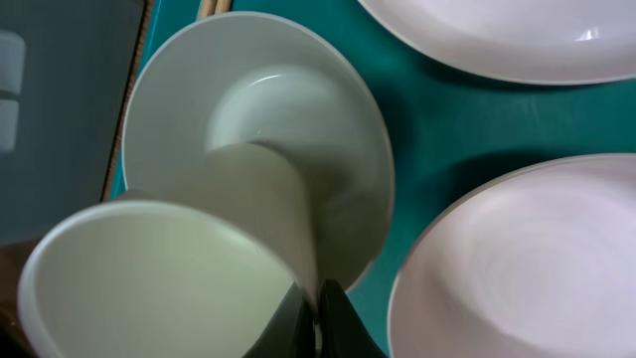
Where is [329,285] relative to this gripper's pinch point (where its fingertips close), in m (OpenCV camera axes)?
(0.004, -0.006, -0.009)

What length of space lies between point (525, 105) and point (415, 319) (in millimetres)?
98

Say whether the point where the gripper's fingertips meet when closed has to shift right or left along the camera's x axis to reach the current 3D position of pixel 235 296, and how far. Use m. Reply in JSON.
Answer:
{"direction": "left", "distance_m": 0.031}

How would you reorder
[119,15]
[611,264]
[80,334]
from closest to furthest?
[80,334]
[611,264]
[119,15]

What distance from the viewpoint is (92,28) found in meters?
0.170

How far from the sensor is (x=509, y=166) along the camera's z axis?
137 millimetres

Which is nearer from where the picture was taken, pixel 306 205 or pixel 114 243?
pixel 114 243

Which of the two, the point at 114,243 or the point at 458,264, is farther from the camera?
the point at 458,264

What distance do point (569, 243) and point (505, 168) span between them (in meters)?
0.038

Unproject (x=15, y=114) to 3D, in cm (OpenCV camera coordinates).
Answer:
(-14.9, -3.1, 15.9)

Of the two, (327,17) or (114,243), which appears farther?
(327,17)

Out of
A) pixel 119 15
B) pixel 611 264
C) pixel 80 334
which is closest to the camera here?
pixel 80 334

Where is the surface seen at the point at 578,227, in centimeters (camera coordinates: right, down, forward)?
(10.4, 1.9, 12.6)

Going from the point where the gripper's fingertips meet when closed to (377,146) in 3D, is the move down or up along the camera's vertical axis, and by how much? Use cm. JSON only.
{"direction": "up", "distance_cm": 4.9}

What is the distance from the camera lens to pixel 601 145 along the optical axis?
126 millimetres

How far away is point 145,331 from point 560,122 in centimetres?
17.3

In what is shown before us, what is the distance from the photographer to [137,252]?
0.366ft

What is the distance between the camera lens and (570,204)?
12.4cm

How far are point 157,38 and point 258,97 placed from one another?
71 millimetres

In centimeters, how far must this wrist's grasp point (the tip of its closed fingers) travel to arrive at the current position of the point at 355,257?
5.3

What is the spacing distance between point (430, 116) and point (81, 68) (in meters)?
0.184

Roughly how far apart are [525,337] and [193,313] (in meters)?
0.139

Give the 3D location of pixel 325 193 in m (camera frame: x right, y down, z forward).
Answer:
(0.005, 0.008, 0.159)

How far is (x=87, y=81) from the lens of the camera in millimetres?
180

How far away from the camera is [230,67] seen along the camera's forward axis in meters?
0.148

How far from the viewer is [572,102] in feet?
0.414

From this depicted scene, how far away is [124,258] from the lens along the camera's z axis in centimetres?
10.8
